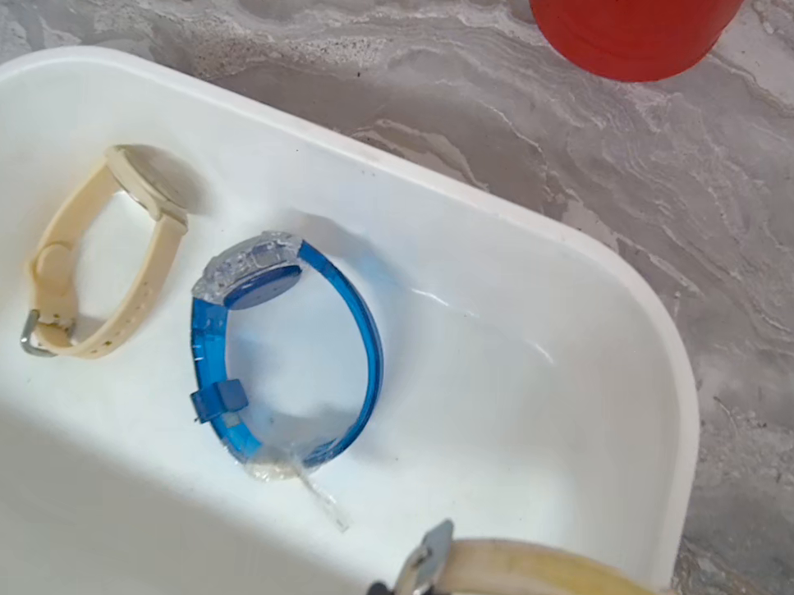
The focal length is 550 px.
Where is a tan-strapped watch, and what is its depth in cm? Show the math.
Pixel: (129, 171)
Opposite edges: (45, 230), (160, 290)
Size in pixels = sqrt((160 - 45)^2 + (290 - 230)^2) = 130 px
Actual size ≈ 4.8 cm
Depth = focal length * actual size / size in pixels = 550 * 4.8 / 130 = 20.3 cm
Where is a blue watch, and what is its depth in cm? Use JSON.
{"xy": [255, 271], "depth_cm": 19.3}
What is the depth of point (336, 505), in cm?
20.5
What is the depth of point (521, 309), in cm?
20.3
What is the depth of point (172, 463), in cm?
21.0
